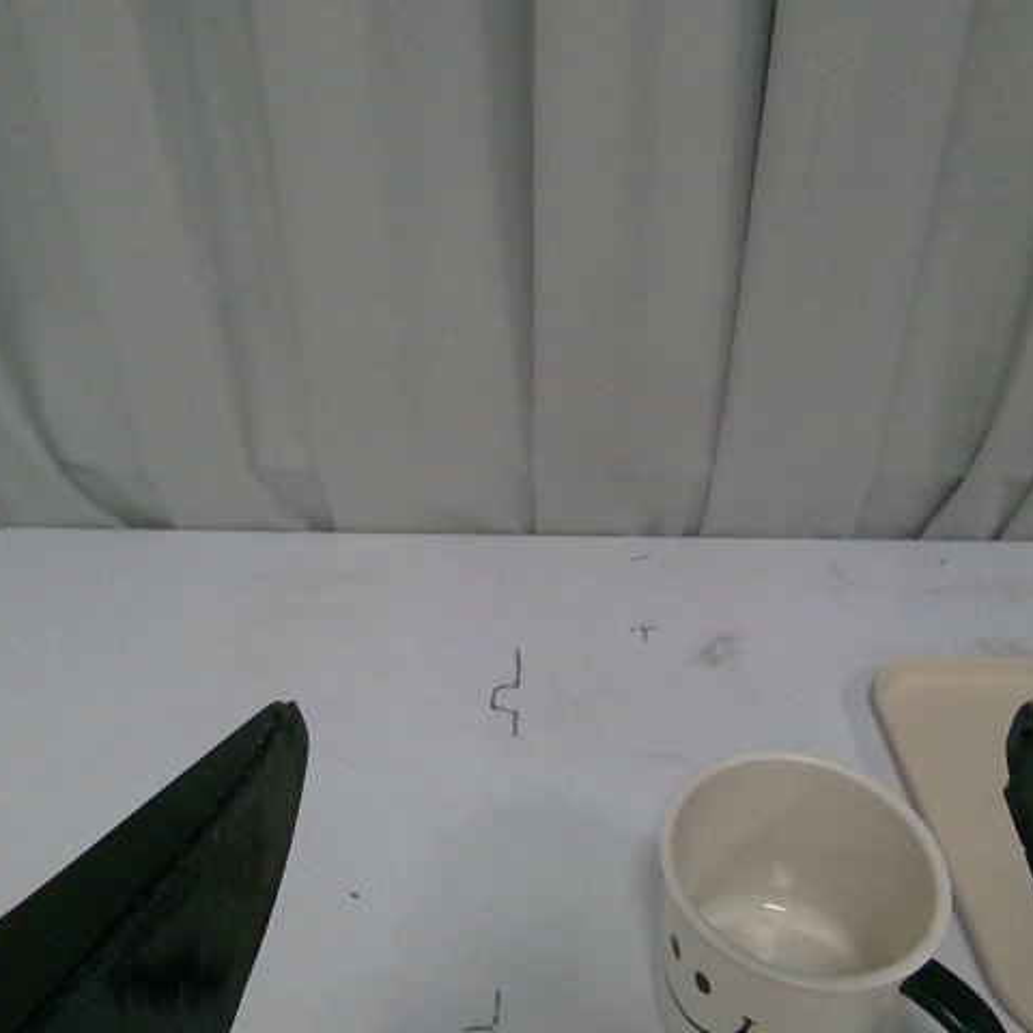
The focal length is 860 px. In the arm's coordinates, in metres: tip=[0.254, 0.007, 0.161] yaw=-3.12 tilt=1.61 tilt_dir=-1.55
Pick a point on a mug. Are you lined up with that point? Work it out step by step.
Mug: pixel (801, 904)
Where the gripper would land if lowered straight down: below the image
Error right in the image ≈ 0.099 m
Error up in the image ≈ 0.166 m
Image right, in the arm's axes = (cos(yaw), sin(yaw)) = (cos(-3.12), sin(-3.12)) = (-1.000, -0.022)
Image up, in the arm's axes = (-sin(yaw), cos(yaw)) = (0.022, -1.000)
Move = error right × image right + error up × image up = 0.099 × (-1.000, -0.022) + 0.166 × (0.022, -1.000) = (-0.095, -0.168) m
New position = tip + move = (0.254, 0.007) + (-0.095, -0.168) = (0.159, -0.161) m
Length of the move = √((-0.095)² + (-0.168)²) = 0.193 m
Lined up (within 0.02 m)? 0.193 ≥ 0.02, so no
